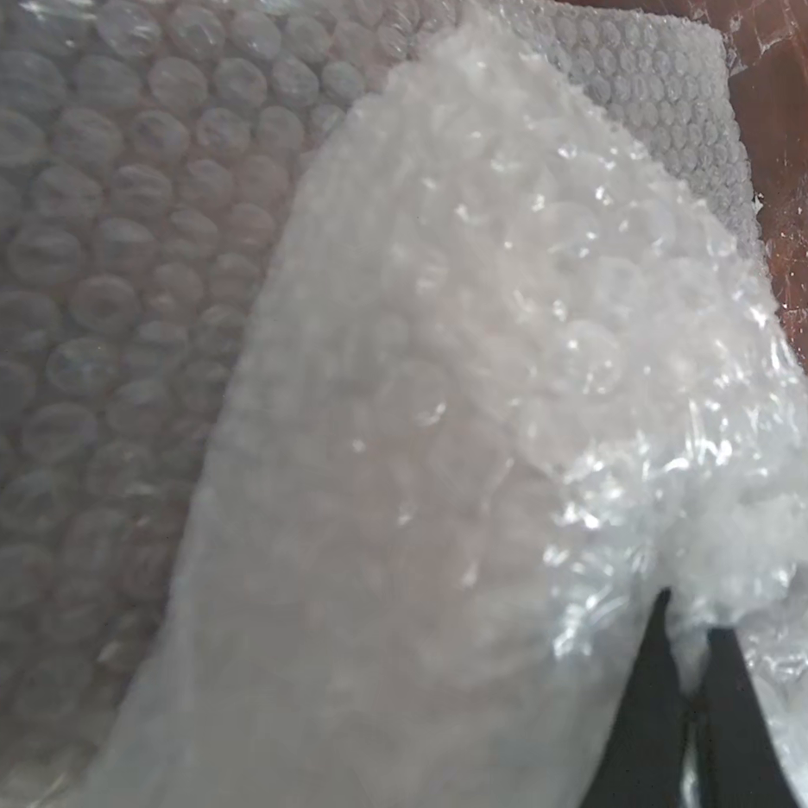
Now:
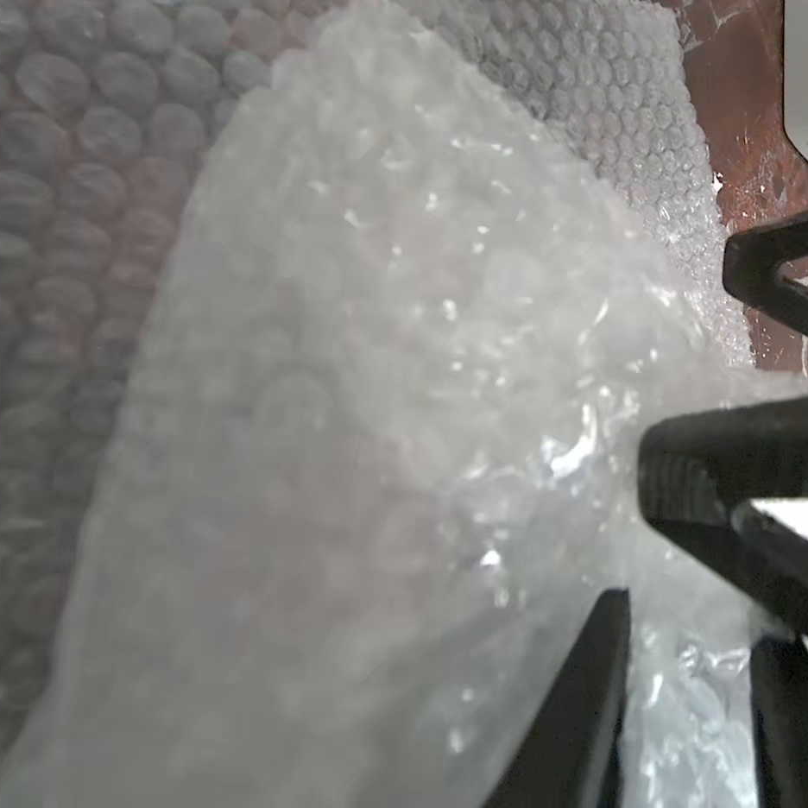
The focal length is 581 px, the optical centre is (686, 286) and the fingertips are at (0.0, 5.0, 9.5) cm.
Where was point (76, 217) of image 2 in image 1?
[191, 209]
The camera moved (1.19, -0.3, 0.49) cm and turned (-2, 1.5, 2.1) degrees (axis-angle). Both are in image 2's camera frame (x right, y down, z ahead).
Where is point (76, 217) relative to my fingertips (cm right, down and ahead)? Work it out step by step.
Match in image 1: (191, 209)
Lens distortion: small
Without the rotation = (191, 209) rotated by (2, -1.5, -2.1) degrees = (159, 205)
Parallax in x = 159 - 76 = 83 px
Pixels from centre = 159 - 686 = -527 px
Depth = (focal length × move right - pixels from centre × move ahead) / parallax = (581 × 1.19 - (-527) × 0.49) / 83 = (691.39 - (-258.23)) / 83 = 949.62 / 83 = 11.4 cm
Right of the camera = (x - centre x) × depth / focal length = (76 - 686) × 11.4 / 581 = -12.0 cm
Down from the camera = (y - centre y) × depth / focal length = (217 - 286) × 11.4 / 581 = -1.4 cm
From the fingertips = (right, down, depth) - fingertips = (-12.0, -1.4, 11.4) - (0.0, 5.0, 9.5) = (-12.0, -6.4, 1.9) cm
Between the fingers? no
